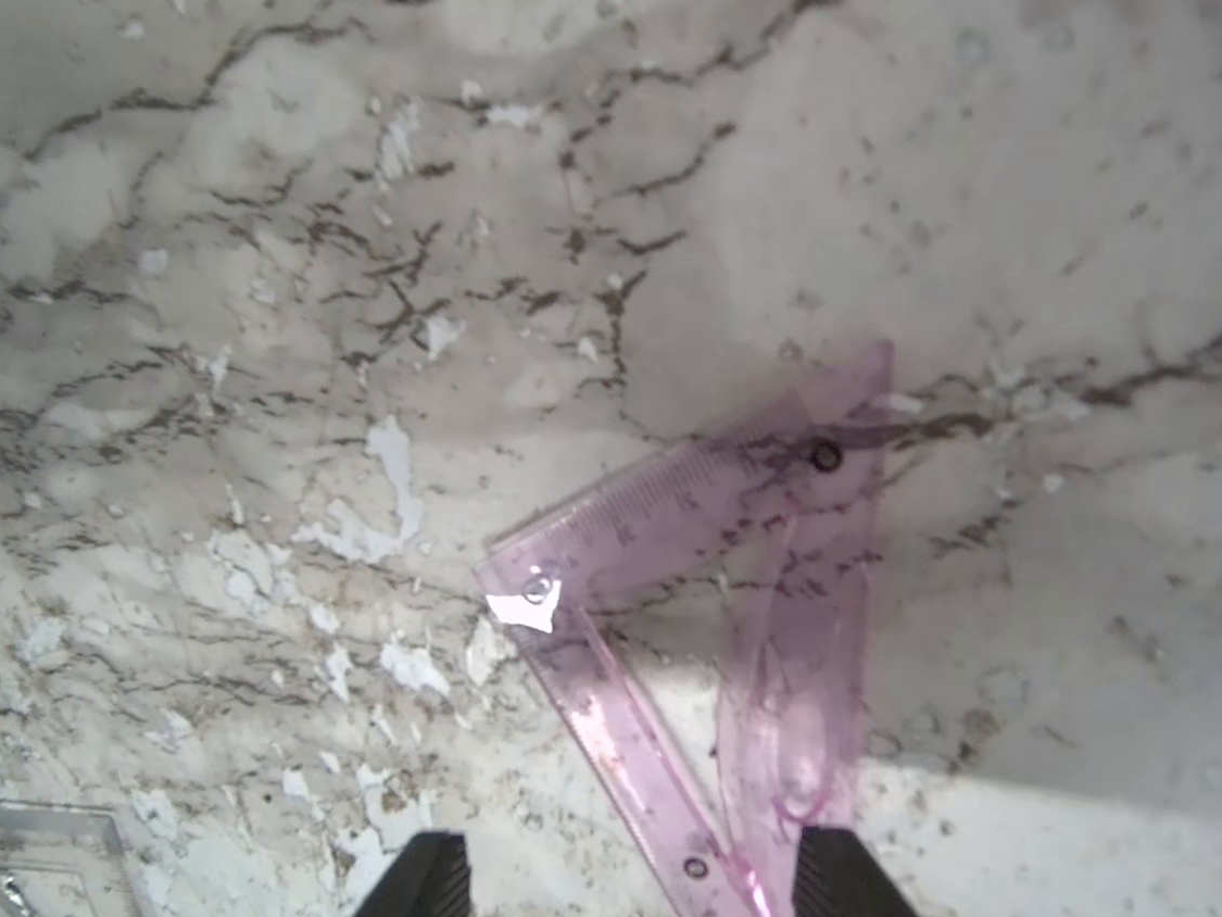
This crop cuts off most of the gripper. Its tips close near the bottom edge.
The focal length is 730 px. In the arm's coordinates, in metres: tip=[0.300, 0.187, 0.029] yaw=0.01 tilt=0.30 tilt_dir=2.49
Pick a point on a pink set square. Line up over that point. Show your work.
Pink set square: at (728, 630)
Spot straight below the gripper: (653, 757)
Error right in the picture ~ 0.011 m
Error up in the picture ~ 0.023 m
Picture right, in the arm's axes = (cos(yaw), sin(yaw)) = (cos(0.01), sin(0.01)) = (1.000, 0.010)
Picture up, in the arm's axes = (-sin(yaw), cos(yaw)) = (-0.010, 1.000)
Move = error right * picture right + error up * picture up = 0.011 * (1.000, 0.010) + 0.023 * (-0.010, 1.000) = (0.011, 0.023) m
New position = tip + move = (0.300, 0.187) + (0.011, 0.023) = (0.311, 0.210) m
Length of the move = sqrt(0.011**2 + 0.023**2) = 0.025 m
Already lined up (within 0.02 m)? 0.025 >= 0.02, so no
